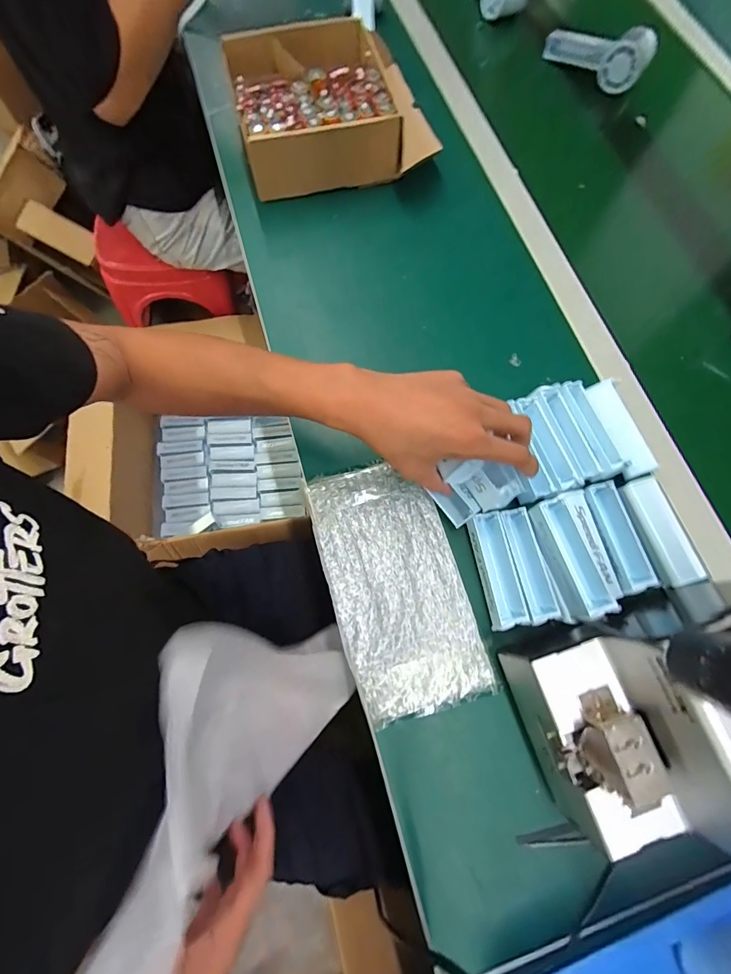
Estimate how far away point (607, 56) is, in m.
0.584
